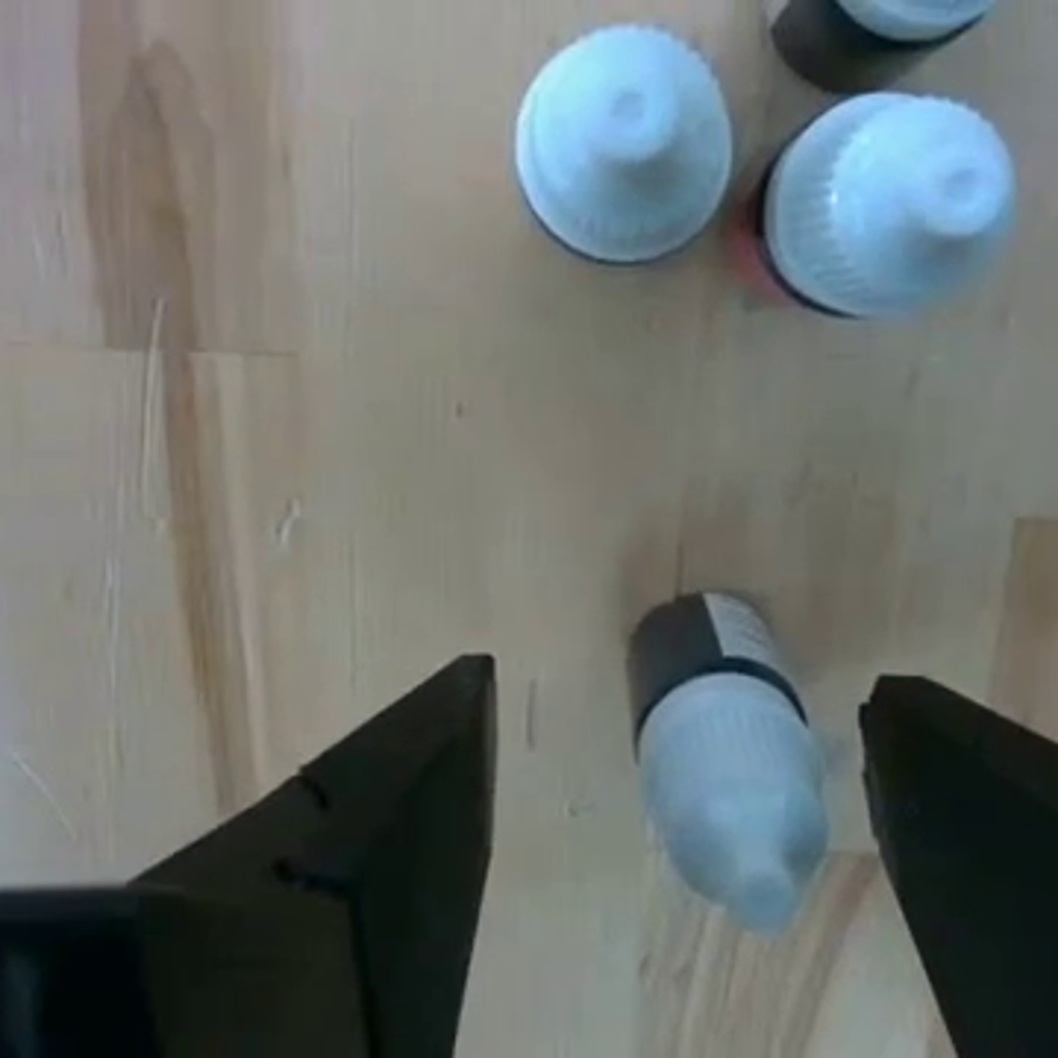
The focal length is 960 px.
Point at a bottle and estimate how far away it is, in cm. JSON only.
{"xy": [627, 133], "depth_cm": 6.2}
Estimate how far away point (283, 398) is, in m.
0.112
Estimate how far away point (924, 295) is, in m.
0.072
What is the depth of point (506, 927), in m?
0.133
